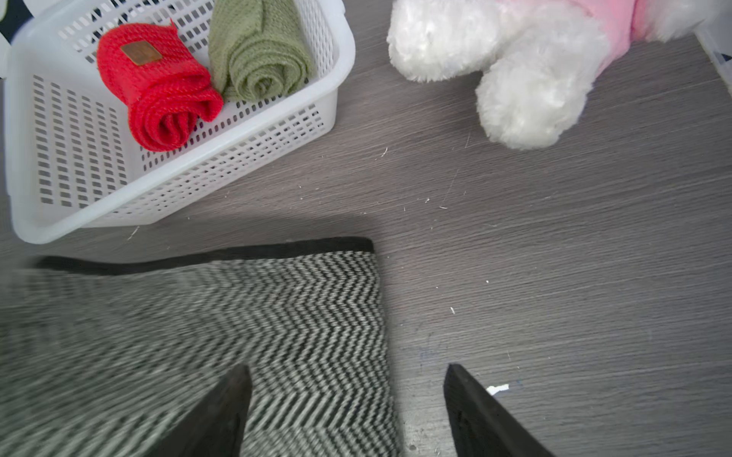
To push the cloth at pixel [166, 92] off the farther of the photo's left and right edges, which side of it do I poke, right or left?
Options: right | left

left

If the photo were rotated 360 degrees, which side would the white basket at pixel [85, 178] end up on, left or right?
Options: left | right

left

